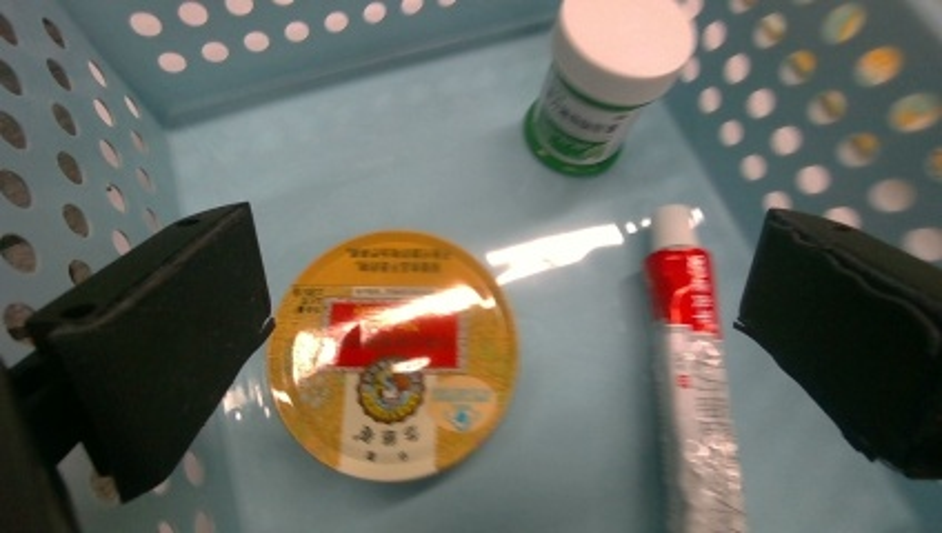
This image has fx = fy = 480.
The red-and-white tube gets reached by a sideways scan starting at the image centre if the scan goes which way, left or right? right
Sorting detections by x ascending, would the red-and-white tube come before or after an object sitting exactly at the image centre? after
Which side of the image centre is crowded by the white-capped green bottle located at (623, 38), left or right? right
If the two vertical halves of the frame changed places, would the white-capped green bottle located at (623, 38) be found to the right of the centre line? no
